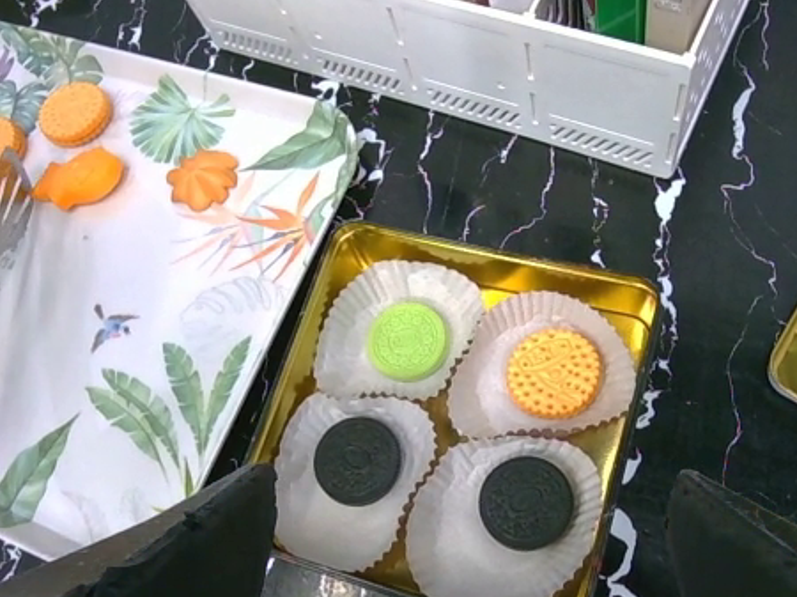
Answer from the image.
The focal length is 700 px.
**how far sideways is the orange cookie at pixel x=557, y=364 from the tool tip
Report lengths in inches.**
1.8 inches to the right.

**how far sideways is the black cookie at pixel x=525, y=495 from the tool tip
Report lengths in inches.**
1.1 inches to the right.

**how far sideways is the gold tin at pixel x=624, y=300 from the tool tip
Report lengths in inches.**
3.1 inches to the right.

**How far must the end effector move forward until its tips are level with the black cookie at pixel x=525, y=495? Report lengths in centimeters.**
9.9 centimeters.

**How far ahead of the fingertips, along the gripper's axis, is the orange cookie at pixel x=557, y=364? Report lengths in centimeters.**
16.0 centimeters.

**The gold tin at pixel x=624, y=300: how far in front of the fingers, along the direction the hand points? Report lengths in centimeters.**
17.5 centimeters.

